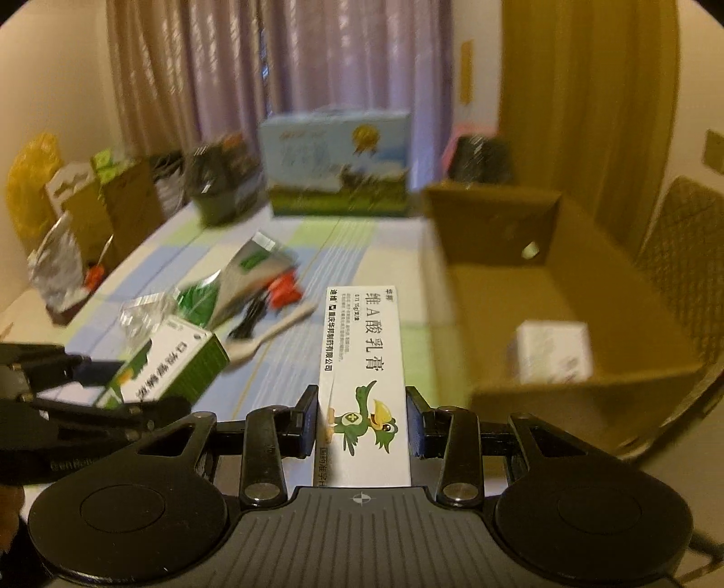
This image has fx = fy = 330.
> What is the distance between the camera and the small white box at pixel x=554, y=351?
~27.7 centimetres
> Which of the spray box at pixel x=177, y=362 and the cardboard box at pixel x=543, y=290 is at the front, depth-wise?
the spray box
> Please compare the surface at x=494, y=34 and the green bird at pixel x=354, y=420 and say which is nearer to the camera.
the green bird at pixel x=354, y=420
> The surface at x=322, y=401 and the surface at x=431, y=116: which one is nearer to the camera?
the surface at x=322, y=401
